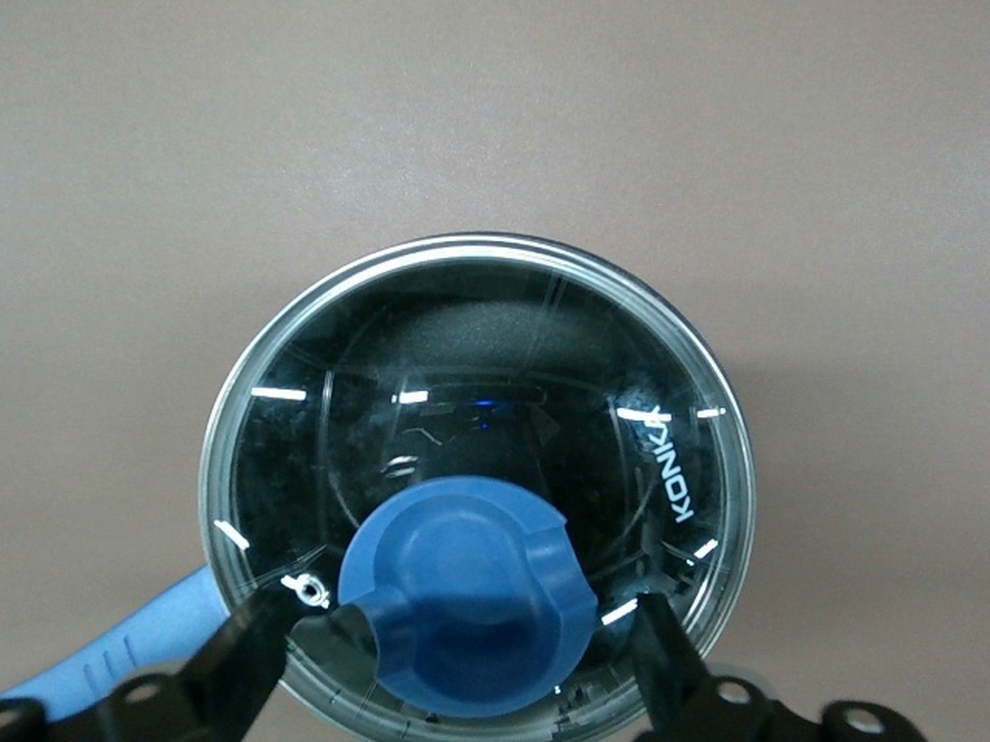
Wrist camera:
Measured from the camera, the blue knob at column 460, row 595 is fourteen centimetres away.
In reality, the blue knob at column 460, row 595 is five centimetres wide.
